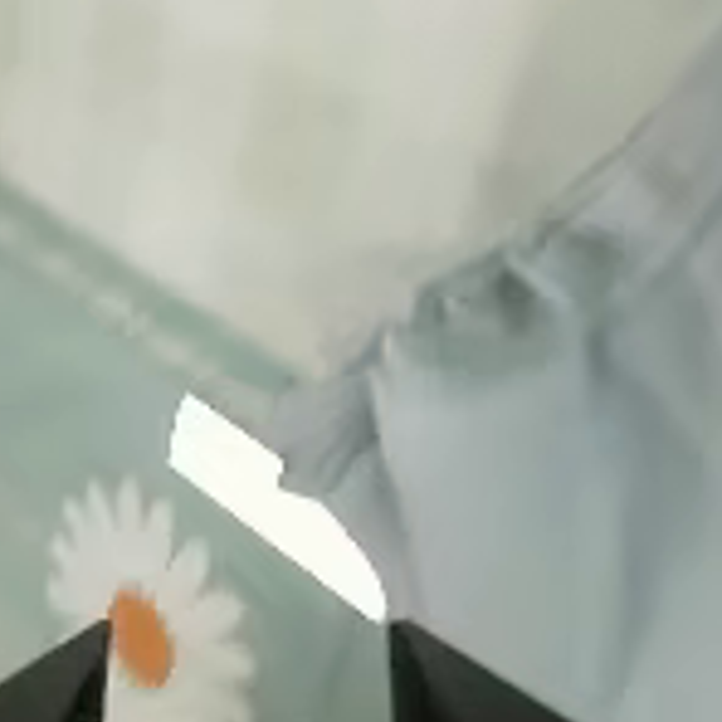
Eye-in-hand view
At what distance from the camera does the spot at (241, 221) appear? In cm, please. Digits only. 32.3
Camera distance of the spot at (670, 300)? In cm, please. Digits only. 23.5
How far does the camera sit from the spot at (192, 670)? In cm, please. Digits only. 37.0
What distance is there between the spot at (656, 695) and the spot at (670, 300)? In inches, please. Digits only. 3.4
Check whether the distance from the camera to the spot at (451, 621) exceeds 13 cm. Yes
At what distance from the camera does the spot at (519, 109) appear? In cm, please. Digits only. 25.4
